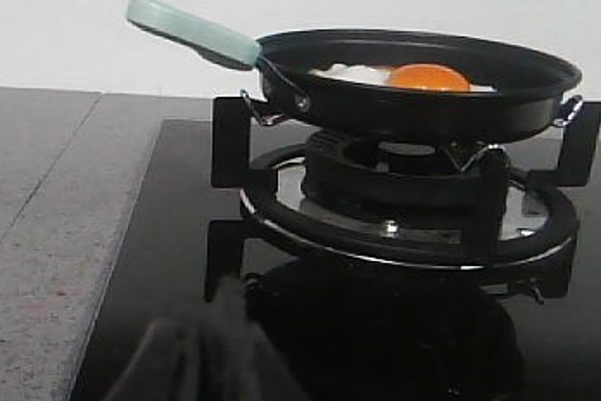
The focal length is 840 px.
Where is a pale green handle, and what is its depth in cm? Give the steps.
Location: (190, 30)
Opposite edges: (126, 8), (256, 60)
Span in the image = √((256 − 126)² + (60 − 8)²) = 140 px
Real span ≈ 6.2 cm
Distance from the camera = focal length × real span / span in the image = 840 × 6.2 / 140 = 37.2 cm
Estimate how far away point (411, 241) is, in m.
0.40
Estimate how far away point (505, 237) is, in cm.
41.5
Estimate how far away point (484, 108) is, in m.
0.36
